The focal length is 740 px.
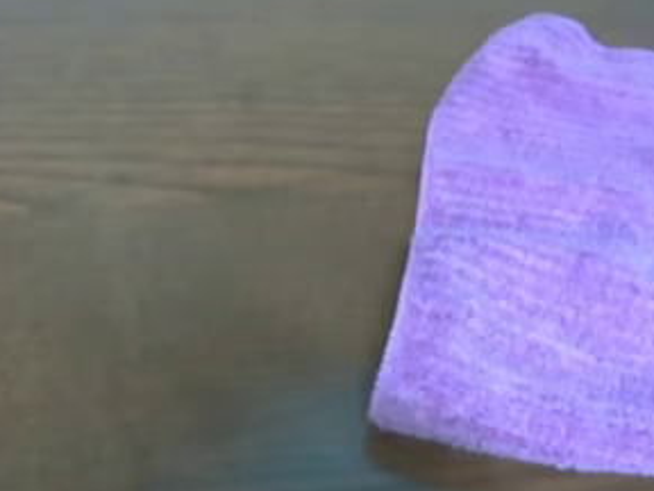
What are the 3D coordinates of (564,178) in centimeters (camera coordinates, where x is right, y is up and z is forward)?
(10.8, 3.0, 33.5)

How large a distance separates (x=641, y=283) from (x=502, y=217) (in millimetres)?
63

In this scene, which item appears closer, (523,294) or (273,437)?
(273,437)

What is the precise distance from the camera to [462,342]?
0.242 m

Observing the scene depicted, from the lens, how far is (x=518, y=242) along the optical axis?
11.31 inches

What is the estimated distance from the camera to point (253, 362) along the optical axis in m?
0.260

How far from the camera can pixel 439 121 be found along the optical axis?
35.8 centimetres

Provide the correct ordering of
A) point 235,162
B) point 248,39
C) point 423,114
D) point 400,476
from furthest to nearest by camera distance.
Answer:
point 248,39 > point 423,114 > point 235,162 > point 400,476

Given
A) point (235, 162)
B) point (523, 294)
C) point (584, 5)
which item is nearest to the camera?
point (523, 294)

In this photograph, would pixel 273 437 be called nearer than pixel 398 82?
Yes

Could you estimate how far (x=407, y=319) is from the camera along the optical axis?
24.8 centimetres

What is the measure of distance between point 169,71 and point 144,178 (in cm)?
8.0

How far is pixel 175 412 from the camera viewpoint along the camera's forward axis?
244mm

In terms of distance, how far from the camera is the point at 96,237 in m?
0.295

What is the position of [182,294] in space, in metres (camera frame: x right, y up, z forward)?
(-0.054, -0.019, 0.279)

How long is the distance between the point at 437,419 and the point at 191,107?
200mm

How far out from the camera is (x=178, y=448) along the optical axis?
23.5cm

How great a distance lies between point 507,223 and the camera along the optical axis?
1.024ft

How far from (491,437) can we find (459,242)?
7.6 cm

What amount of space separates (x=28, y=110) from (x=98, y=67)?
0.045 metres

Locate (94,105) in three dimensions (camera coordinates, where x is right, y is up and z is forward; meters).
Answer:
(-0.109, 0.065, 0.354)

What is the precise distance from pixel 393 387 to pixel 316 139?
150mm

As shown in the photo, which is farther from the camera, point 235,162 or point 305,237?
point 235,162
